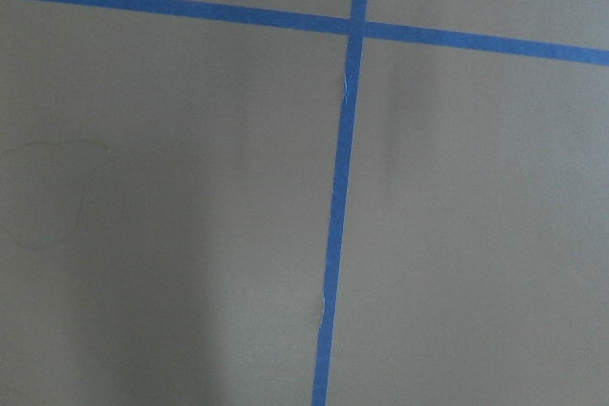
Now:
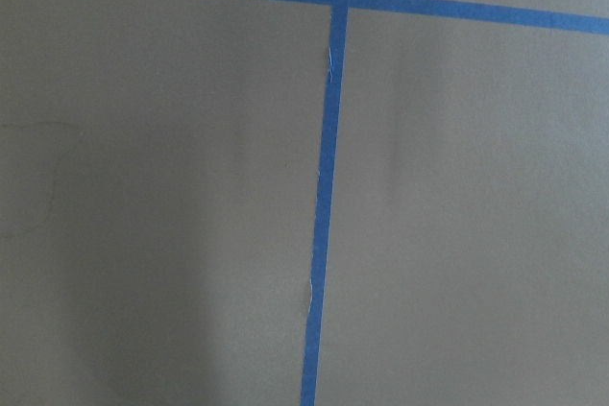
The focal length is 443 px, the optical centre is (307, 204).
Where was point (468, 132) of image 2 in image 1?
[474, 155]
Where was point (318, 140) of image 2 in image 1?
[332, 160]
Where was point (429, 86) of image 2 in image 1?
[438, 111]
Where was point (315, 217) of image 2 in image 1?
[328, 233]
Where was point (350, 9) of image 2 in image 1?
[365, 38]
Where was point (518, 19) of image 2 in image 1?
[521, 50]
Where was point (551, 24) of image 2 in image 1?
[553, 55]
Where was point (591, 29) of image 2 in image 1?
[589, 60]
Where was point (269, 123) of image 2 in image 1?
[286, 143]
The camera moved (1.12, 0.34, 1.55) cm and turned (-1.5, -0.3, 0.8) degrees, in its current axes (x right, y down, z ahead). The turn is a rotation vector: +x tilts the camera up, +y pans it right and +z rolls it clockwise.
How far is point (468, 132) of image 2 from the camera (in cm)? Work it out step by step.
Same point in image 1: (474, 155)
Lens distortion: small
With the camera's turn undone = (474, 155) rotated by (1.5, 0.3, -0.8) degrees = (476, 141)
Disparity in y = 141 - 132 = 9 px, too small to triangulate
Depth by eye ≈ 29.3 cm
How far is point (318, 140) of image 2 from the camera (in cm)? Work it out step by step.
Same point in image 1: (332, 160)
Lens distortion: small
With the camera's turn undone = (332, 160) rotated by (1.5, 0.3, -0.8) degrees = (334, 148)
Disparity in x = 334 - 318 = 16 px
Pixels from centre = 334 - 307 = 27 px
Depth = (focal length · move right - pixels from centre · move ahead) / disparity = (443 · 1.12 - 27 · 1.55) / 16 = (496.16 - 41.85) / 16 = 454.31 / 16 = 28.4 cm
